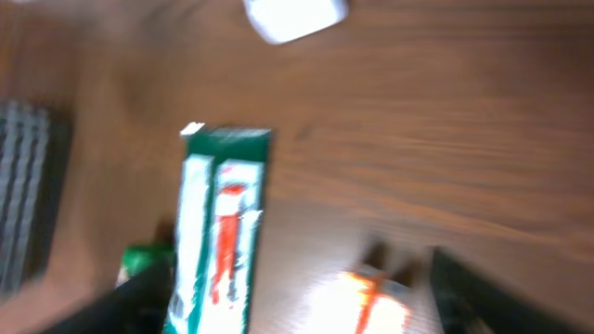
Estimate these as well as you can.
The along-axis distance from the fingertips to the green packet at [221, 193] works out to 27.7 cm.
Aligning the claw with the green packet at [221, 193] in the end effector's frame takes 9.9 cm left and 12.9 cm down.
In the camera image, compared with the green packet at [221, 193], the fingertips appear lower.
